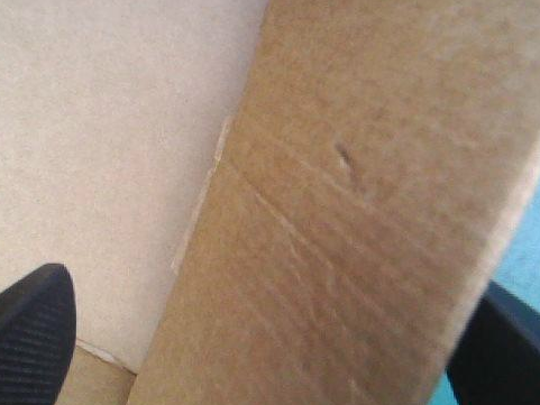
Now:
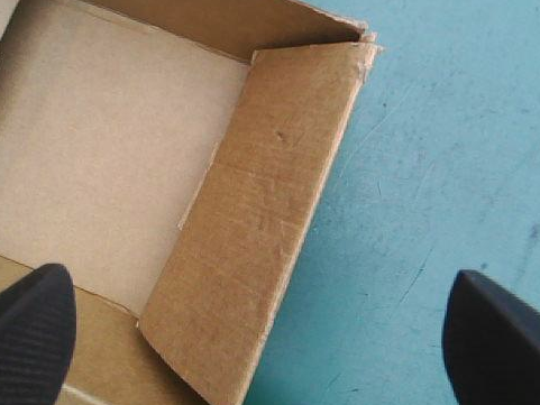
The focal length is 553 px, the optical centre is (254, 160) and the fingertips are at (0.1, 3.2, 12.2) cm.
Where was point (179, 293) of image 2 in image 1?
out of view
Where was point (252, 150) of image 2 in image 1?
[287, 168]
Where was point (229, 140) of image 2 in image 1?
[245, 123]
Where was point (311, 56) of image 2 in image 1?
out of view
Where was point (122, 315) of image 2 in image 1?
[108, 369]
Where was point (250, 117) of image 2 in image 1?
[283, 86]
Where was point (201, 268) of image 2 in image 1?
[205, 383]
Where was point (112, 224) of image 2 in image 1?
[74, 234]
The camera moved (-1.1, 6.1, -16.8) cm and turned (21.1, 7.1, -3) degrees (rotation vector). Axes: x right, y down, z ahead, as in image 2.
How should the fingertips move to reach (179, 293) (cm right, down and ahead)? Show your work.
Same point in image 1: out of view, so can't triangulate
Depth by eye ~ 29.8 cm
Right of the camera = (x - centre x) * depth / focal length = (179 - 254) * 29.8 / 553 = -4.0 cm
Down from the camera = (y - centre y) * depth / focal length = (293 - 160) * 29.8 / 553 = 7.2 cm
From the fingertips = (right, down, depth) - fingertips = (-4.0, 7.2, 29.8) - (0.1, 3.2, 12.2) = (-4.1, 4.0, 17.6) cm
Between the fingers? no
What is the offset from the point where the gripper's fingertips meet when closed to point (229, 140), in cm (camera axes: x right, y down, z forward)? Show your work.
Same point in image 1: (245, 123)
Lens distortion: small
With the camera's turn undone = (245, 123) rotated by (-21.1, -7.1, 3) degrees = (170, 330)
Disparity in y = 330 - 140 = 190 px
Pixels from centre = 330 - 160 = 170 px
Depth = (focal length * move down - pixels from centre * move ahead) / disparity = (553 * 6.1 - 170 * (-16.8)) / 190 = (3373.3 - (-2856)) / 190 = 6229.3 / 190 = 32.8 cm
Right of the camera = (x - centre x) * depth / focal length = (229 - 254) * 32.8 / 553 = -1.5 cm
Down from the camera = (y - centre y) * depth / focal length = (140 - 160) * 32.8 / 553 = -1.2 cm
From the fingertips = (right, down, depth) - fingertips = (-1.5, -1.2, 32.8) - (0.1, 3.2, 12.2) = (-1.6, -4.4, 20.6) cm
Between the fingers? no
